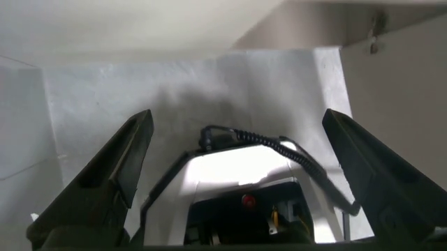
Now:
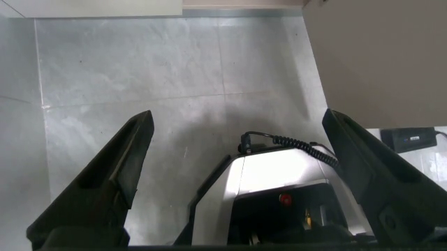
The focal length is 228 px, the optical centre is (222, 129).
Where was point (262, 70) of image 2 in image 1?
[291, 105]
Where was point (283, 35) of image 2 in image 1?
[314, 67]
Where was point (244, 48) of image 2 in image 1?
[274, 82]
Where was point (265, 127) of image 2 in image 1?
hidden
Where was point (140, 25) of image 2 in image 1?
[164, 62]
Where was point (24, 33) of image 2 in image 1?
[32, 82]
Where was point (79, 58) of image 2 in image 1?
[95, 100]
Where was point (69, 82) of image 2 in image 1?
[85, 128]
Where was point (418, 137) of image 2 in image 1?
hidden
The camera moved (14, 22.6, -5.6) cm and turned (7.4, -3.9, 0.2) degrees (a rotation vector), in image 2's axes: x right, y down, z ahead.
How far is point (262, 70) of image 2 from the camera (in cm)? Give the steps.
In image 1: (291, 105)
Lens distortion: small
With the camera's turn undone = (291, 105) rotated by (-7.4, 3.9, -0.2) degrees = (308, 134)
Shift in y = 134 - 70 = 64 px
Pixels from centre = 134 - 129 = 5 px
Depth = (focal length × move down - pixels from centre × move ahead) / shift = (228 × 22.6 - 5 × (-5.6)) / 64 = (5152.8 - (-28)) / 64 = 5180.8 / 64 = 81.0 cm
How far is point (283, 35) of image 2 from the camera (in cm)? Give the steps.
In image 1: (314, 67)
Lens distortion: small
With the camera's turn undone = (314, 67) rotated by (-7.4, 3.9, -0.2) degrees = (330, 96)
Shift in y = 96 - 35 = 61 px
Pixels from centre = 96 - 129 = -33 px
Depth = (focal length × move down - pixels from centre × move ahead) / shift = (228 × 22.6 - (-33) × (-5.6)) / 61 = (5152.8 - 184.8) / 61 = 4968 / 61 = 81.4 cm
